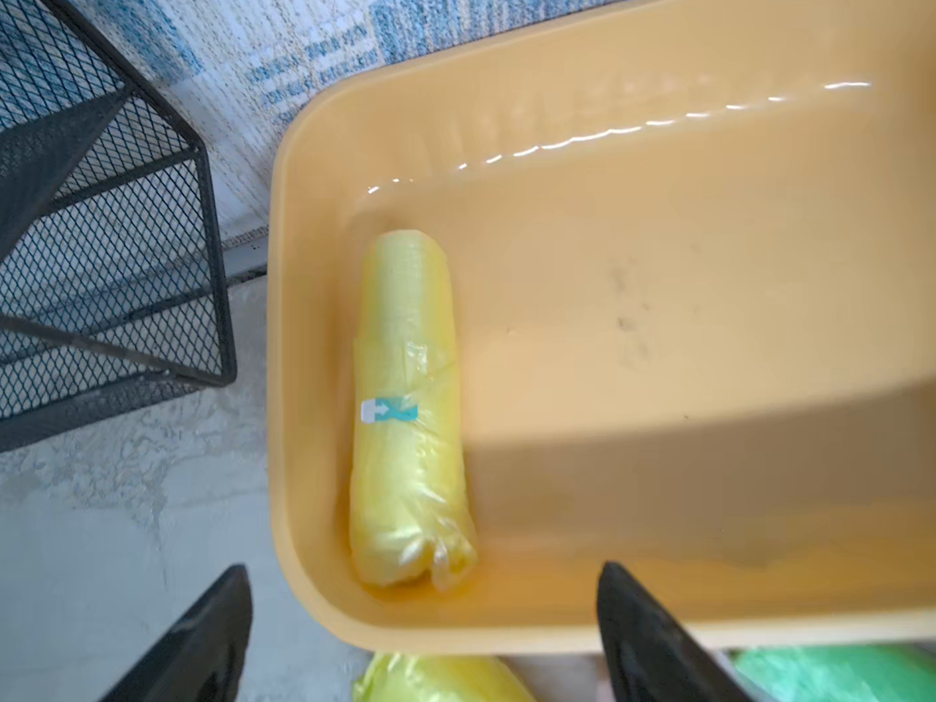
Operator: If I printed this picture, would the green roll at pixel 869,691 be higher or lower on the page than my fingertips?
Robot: lower
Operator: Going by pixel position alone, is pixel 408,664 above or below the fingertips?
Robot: below
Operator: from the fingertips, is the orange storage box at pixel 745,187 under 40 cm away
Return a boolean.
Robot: true
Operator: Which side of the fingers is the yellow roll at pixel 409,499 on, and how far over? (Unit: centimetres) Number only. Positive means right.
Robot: -0.7
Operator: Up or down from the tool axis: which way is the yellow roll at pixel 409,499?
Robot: down
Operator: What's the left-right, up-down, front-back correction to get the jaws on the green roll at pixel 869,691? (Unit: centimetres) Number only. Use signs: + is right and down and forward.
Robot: (15.2, 8.4, 2.1)
